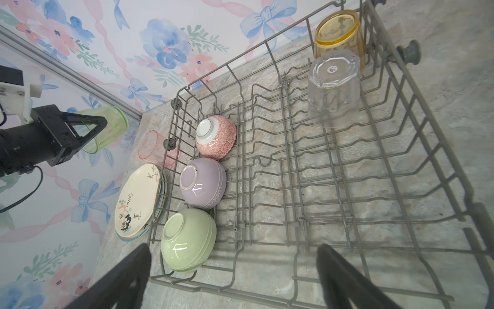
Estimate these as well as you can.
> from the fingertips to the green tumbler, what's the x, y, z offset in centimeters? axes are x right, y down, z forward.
(-26.0, -11.1, 29.6)
